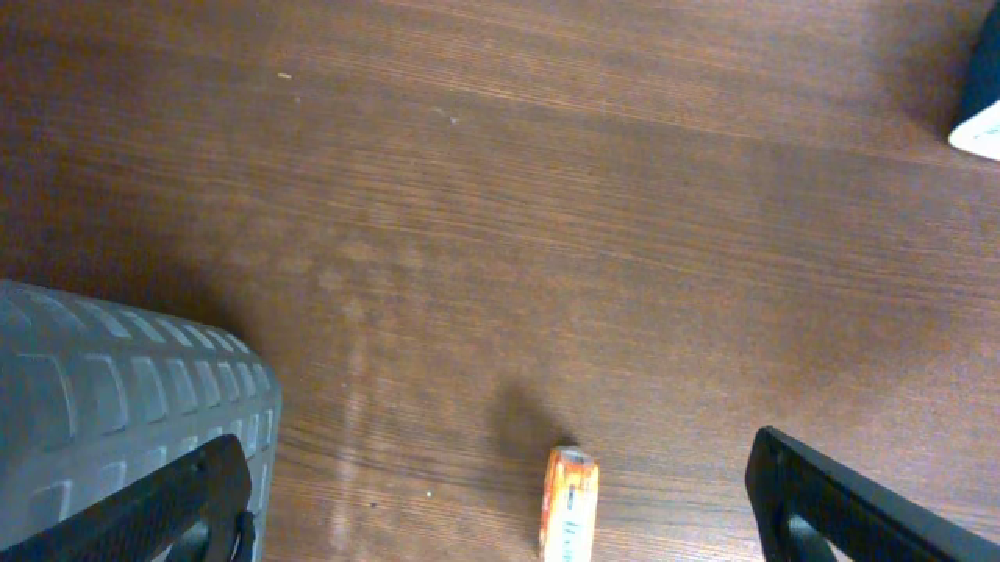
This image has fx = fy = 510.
Measured against the claw, the grey perforated basket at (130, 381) lies left.
The forward distance from the fingertips along the tool axis to the grey perforated basket is 0.063 meters.
